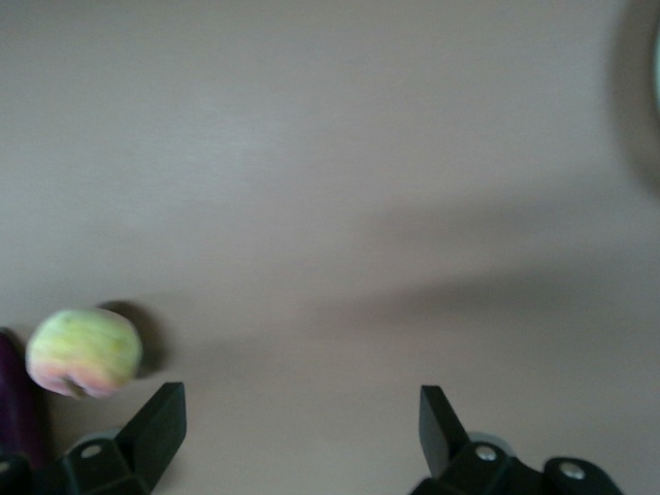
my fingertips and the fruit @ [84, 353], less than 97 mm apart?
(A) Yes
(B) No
(B) No
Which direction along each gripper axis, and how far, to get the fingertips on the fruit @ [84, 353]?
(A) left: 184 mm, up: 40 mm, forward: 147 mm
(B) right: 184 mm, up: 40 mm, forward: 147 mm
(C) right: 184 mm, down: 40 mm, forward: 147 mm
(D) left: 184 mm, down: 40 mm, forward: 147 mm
(D) left: 184 mm, down: 40 mm, forward: 147 mm
